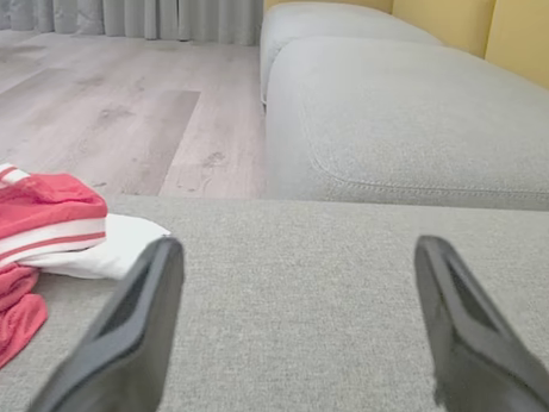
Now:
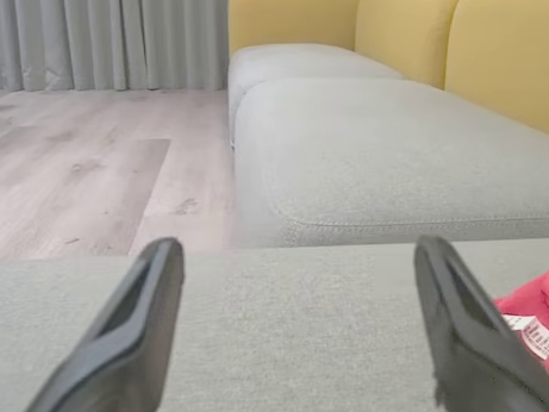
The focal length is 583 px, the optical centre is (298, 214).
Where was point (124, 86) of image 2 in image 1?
[154, 35]
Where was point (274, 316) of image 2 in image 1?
[327, 265]
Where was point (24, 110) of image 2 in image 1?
[54, 52]
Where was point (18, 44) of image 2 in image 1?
out of view
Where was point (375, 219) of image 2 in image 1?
[418, 182]
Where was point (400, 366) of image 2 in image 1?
hidden
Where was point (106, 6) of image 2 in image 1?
out of view
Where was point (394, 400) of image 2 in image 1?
hidden
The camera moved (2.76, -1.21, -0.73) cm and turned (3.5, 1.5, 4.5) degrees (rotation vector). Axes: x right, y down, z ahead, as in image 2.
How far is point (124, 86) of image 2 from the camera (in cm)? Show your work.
Same point in image 1: (154, 35)
Lens distortion: small
Without the rotation = (154, 35) rotated by (-3.5, -1.5, -4.5) degrees = (128, 84)
Disparity in x = 128 - 124 = 4 px, too small to triangulate
Depth by eye ≈ 371.7 cm
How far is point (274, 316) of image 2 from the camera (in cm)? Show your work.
Same point in image 1: (327, 265)
Lens distortion: small
Without the rotation = (327, 265) rotated by (-3.5, -1.5, -4.5) degrees = (317, 299)
Disparity in x = 317 - 274 = 43 px
Pixels from centre = 317 - 298 = 19 px
Depth = (focal length * move right - pixels from centre * move ahead) / disparity = (583 * 2.76 - 19 * (-0.73)) / 43 = (1609.08 - (-13.87)) / 43 = 1622.95 / 43 = 37.7 cm
